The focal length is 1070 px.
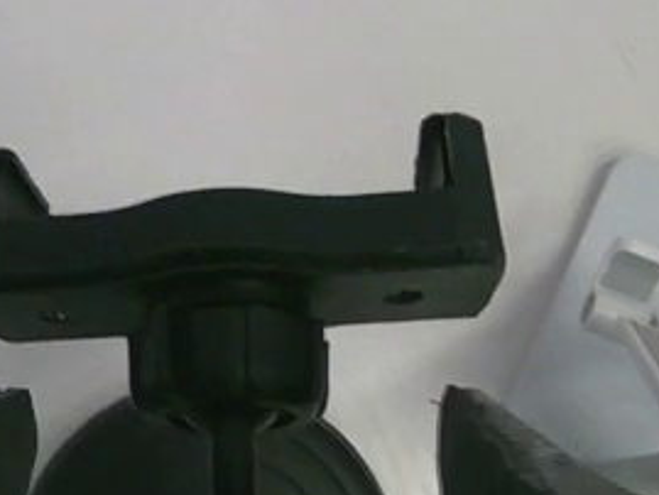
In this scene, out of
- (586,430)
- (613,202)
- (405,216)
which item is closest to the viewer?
(405,216)

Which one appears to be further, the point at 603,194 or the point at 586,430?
the point at 603,194

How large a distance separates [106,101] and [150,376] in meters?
0.210

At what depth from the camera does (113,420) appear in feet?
1.005

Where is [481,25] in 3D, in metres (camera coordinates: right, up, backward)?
(0.049, 0.072, -0.354)

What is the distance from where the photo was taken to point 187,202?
0.459ft

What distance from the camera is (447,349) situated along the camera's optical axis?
332 millimetres

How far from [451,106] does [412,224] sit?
21.4 centimetres

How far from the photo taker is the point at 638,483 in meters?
0.276

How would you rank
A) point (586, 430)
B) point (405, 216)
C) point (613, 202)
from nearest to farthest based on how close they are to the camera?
point (405, 216)
point (586, 430)
point (613, 202)

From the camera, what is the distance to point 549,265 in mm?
340

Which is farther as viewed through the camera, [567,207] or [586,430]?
[567,207]

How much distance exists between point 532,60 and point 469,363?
10.2 cm

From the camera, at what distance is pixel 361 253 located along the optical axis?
138 mm

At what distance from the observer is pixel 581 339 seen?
330mm

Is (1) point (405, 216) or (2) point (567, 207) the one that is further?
(2) point (567, 207)

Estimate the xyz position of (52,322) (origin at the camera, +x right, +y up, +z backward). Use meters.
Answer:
(-0.039, -0.011, -0.148)

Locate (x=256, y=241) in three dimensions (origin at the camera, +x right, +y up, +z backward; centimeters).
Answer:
(-1.0, 0.1, -13.7)

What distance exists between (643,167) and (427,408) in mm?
103

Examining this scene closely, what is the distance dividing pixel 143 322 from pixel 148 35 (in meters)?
0.214

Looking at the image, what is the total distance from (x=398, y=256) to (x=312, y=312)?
0.017 metres

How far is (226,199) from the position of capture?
14.0 centimetres

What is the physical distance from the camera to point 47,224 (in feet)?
0.463
